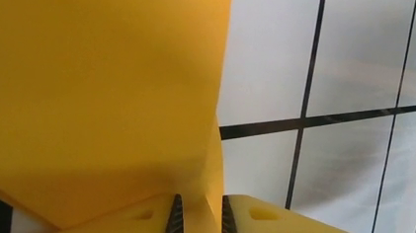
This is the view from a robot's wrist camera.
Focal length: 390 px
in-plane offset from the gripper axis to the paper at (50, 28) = 3cm to the left, 5cm up.
